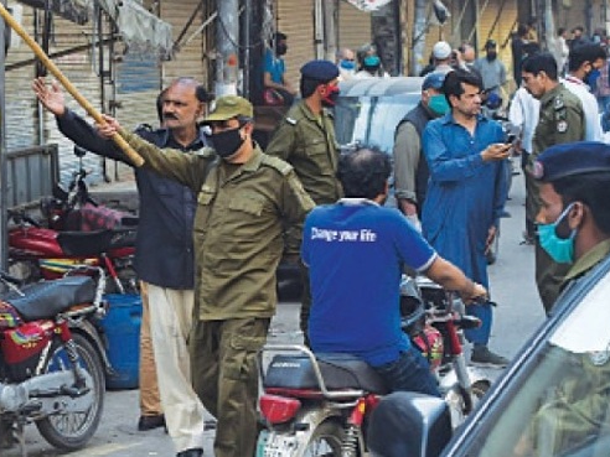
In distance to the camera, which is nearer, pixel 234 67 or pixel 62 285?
pixel 62 285

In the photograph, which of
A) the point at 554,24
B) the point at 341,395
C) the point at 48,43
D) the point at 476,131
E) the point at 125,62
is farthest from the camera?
the point at 554,24

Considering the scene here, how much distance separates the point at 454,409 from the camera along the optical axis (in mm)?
7059

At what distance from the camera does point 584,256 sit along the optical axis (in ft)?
19.2

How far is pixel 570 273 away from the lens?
5.73 metres

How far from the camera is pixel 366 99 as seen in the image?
15091mm

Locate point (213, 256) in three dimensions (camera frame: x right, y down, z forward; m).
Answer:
(-0.36, 0.11, 7.17)

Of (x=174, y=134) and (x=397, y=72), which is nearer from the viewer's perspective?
(x=174, y=134)

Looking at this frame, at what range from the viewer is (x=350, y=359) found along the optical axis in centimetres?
648

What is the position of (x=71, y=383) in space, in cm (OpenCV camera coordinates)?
(-109, 72, 847)

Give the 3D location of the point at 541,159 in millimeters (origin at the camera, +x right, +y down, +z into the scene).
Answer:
(818, -240, 6265)

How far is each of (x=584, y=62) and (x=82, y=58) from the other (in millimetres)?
6436

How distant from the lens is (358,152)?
6.69 m

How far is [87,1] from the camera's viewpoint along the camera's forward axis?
9.73m

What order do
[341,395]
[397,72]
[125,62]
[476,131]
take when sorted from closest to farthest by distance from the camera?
[341,395], [476,131], [125,62], [397,72]

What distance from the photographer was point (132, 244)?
34.3 ft

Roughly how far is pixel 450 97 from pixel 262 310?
10.1 feet

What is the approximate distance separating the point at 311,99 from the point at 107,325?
1665 millimetres

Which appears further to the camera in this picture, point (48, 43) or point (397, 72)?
point (397, 72)

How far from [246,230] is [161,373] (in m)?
1.33

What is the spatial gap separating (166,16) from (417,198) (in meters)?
9.04

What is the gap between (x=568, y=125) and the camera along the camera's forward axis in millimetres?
11460

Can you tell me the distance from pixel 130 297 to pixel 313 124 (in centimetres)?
153
